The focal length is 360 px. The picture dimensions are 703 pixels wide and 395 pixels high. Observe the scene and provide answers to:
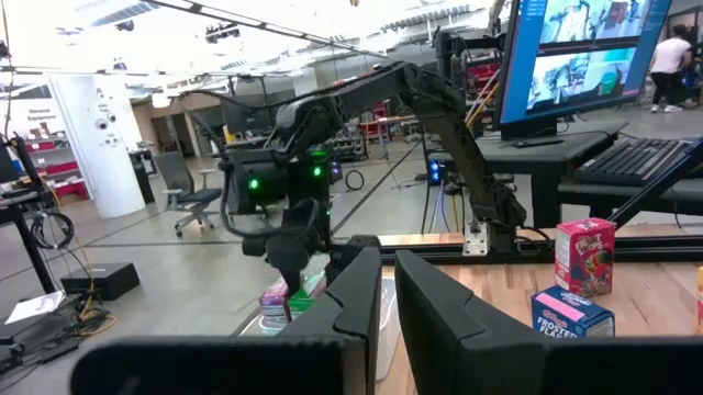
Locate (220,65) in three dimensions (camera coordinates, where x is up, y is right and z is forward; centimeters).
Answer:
(179.6, -178.6, 470.0)

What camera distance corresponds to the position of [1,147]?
209.5 cm

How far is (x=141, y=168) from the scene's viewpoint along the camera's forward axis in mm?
4642

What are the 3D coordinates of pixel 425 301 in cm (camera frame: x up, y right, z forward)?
(-2.1, 1.5, 7.5)

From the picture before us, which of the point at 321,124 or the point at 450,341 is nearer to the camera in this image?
the point at 450,341

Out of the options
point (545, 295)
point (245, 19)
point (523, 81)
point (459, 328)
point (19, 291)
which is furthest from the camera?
point (245, 19)

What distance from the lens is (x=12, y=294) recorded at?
2651 mm

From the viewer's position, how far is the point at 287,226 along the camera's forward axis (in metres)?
0.445

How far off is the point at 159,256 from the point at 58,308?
0.863 metres

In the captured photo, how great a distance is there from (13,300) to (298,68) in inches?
153.07

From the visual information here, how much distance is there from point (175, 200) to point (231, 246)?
38.51 inches

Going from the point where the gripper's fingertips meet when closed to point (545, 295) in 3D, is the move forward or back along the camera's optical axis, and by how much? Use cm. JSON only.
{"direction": "forward", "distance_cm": 27.9}

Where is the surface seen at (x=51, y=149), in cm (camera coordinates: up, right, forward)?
(63.8, -383.5, 444.0)

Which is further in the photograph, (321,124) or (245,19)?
(245,19)

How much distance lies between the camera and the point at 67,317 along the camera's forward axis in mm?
2230

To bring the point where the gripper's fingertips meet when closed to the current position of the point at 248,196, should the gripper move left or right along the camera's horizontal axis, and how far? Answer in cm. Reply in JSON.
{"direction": "left", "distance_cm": 13.6}

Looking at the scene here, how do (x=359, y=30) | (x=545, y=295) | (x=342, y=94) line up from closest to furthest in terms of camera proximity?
(x=545, y=295)
(x=342, y=94)
(x=359, y=30)

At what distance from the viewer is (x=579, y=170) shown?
0.818m

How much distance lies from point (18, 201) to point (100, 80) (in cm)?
253.0

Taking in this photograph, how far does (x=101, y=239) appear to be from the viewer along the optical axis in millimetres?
3756

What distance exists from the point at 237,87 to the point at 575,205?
4.752 m

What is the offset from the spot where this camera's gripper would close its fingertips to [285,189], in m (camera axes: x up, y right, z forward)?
(0.032, -0.095, 0.325)

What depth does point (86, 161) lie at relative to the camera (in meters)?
4.121

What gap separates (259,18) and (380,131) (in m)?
2.018

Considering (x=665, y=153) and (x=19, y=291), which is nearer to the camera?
(x=665, y=153)

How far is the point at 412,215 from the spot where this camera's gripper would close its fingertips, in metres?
2.688

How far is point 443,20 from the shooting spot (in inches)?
184.75
